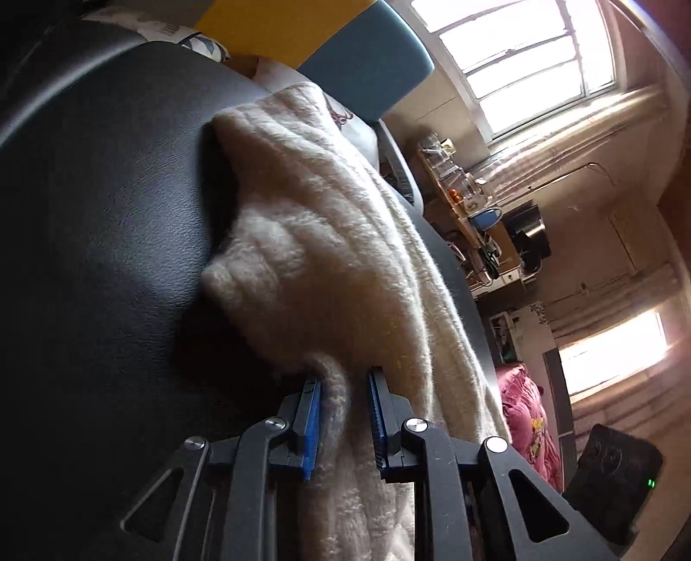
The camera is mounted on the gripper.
Question: What's the as-the-crow-flies distance from the spot at pixel (485,504) to the spot at pixel (519,219)? Report lengths in centimeters.
Answer: 263.3

Question: the depth at the spot at pixel (183,317)? Report lengths in centimeters.
Answer: 11.6

Question: Camera-to-spot at pixel (436,210) range? Report lengths in centimeters.
Answer: 110.4

Question: How much distance separates the camera from the spot at pixel (384,106)? Report lengths in centimeters.
Answer: 77.8

Question: From the camera, how far is the spot at pixel (277,225)? Report lengths in centimeters.
Answer: 12.9

Question: Identify whichever of the spot at pixel (210,342) and the spot at pixel (519,219) lies farther from the camera.
Answer: spot at pixel (519,219)

Question: Find the distance between the spot at pixel (485,504) and the camera. Report lengths in centimeters.
Answer: 5.1

